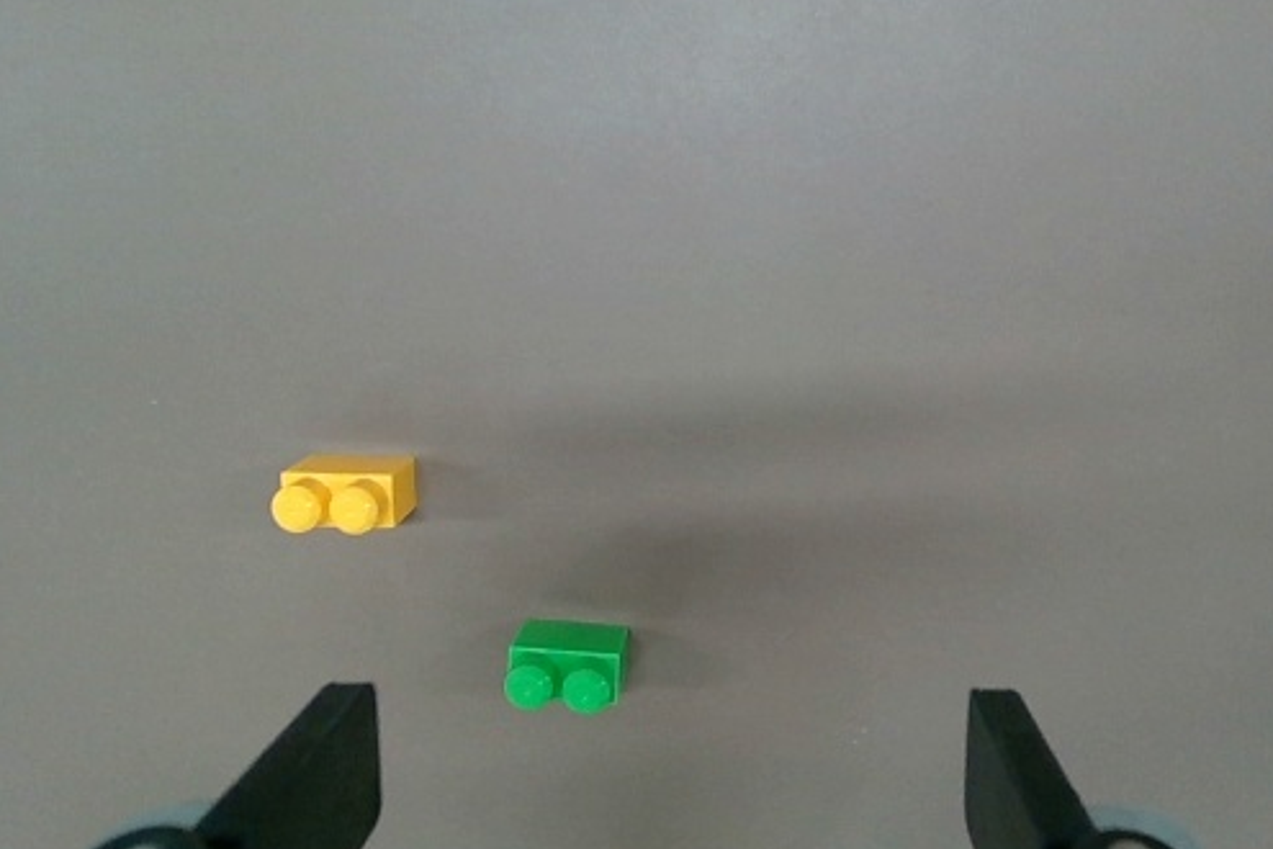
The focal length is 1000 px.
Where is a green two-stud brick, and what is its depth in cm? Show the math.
Pixel: (572, 667)
Edges: (509, 661), (624, 671)
Span in the image = √((624 − 509)² + (671 − 661)²) = 115 px
Physical span ≈ 6.5 cm
Distance = focal length × physical span / span in the image = 1000 × 6.5 / 115 = 56.5 cm
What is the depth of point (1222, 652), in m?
0.591
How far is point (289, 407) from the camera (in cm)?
57.9
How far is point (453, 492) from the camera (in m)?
0.584
